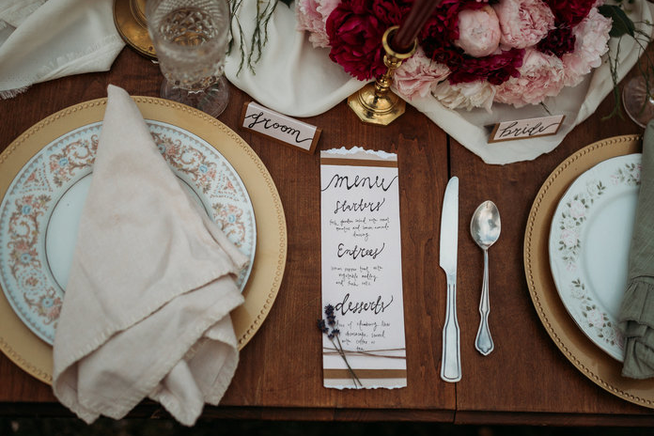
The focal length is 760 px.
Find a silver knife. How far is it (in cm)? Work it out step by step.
Position in the image: (450, 271)
Edges: (450, 381), (452, 177)
Span in pixels = sqrt((452 - 450)**2 + (381 - 177)**2) = 204 px
Real span ~ 22.5 cm
Depth = focal length * real span / span in pixels = 760 * 22.5 / 204 = 83.8 cm
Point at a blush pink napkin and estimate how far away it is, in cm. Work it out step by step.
Position in the image: (146, 286)
Edges: (123, 91), (148, 396)
Span in pixels = sqrt((148 - 123)**2 + (396 - 91)**2) = 306 px
Real span ~ 28.3 cm
Depth = focal length * real span / span in pixels = 760 * 28.3 / 306 = 70.3 cm
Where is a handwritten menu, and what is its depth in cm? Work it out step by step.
Position in the image: (363, 270)
Edges: (357, 147), (366, 386)
Span in pixels = sqrt((366 - 357)**2 + (386 - 147)**2) = 239 px
Real span ~ 26.0 cm
Depth = focal length * real span / span in pixels = 760 * 26.0 / 239 = 82.7 cm
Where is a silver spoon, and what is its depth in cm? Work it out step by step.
Position in the image: (485, 241)
Edges: (485, 355), (487, 201)
Span in pixels = sqrt((487 - 485)**2 + (355 - 201)**2) = 154 px
Real span ~ 17.2 cm
Depth = focal length * real span / span in pixels = 760 * 17.2 / 154 = 84.9 cm
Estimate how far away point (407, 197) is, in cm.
85.6
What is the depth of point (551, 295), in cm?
81.2
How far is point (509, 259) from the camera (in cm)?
84.4
